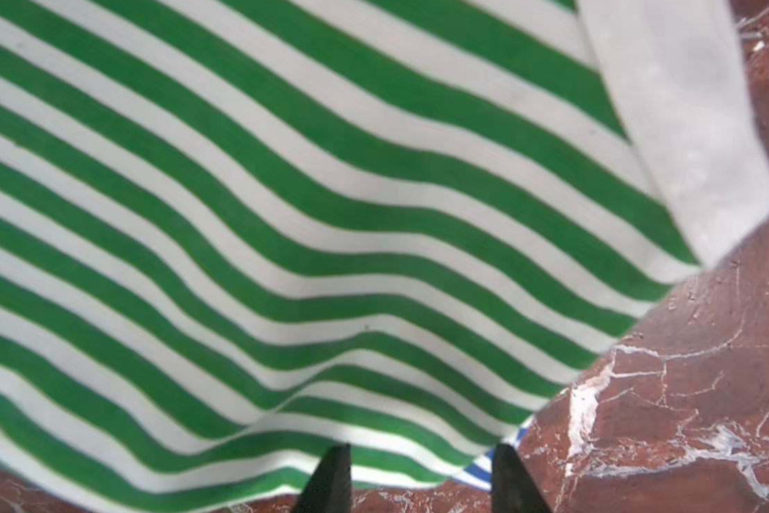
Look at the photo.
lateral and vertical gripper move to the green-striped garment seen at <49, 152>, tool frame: 7 cm to the left; 6 cm up
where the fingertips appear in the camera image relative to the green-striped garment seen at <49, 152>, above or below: below
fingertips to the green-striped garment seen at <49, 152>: 9 cm
